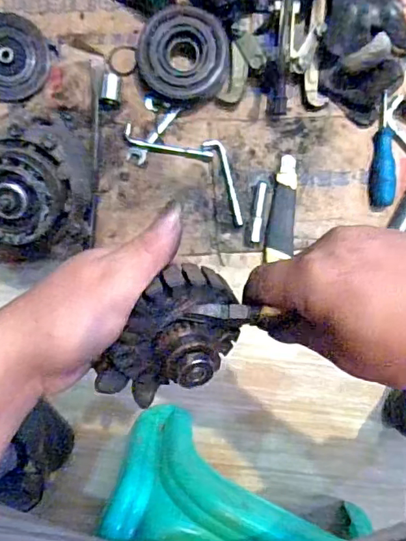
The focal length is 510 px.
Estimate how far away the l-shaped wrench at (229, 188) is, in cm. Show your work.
Opposite edges: (210, 139), (243, 224)
True span across the line of sight ≈ 12.1 cm
Apparent span = √((243 − 210)² + (224 − 139)²) = 91 px
Depth = focal length × true span ÷ apparent span = 510 × 12.1 ÷ 91 = 67.8 cm
